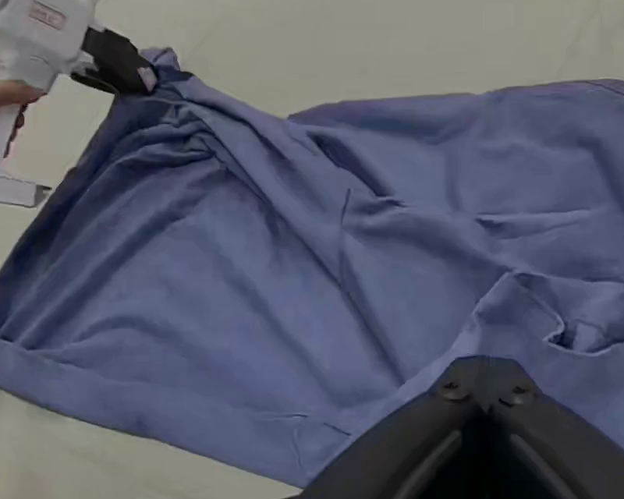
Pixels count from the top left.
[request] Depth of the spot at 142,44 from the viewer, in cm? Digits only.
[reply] 67.5
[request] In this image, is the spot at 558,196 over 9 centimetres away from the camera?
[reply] yes
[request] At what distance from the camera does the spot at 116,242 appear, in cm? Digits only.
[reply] 37.9
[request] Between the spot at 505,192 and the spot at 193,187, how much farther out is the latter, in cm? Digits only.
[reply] 13.5
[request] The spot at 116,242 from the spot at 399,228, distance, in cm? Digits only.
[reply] 25.9
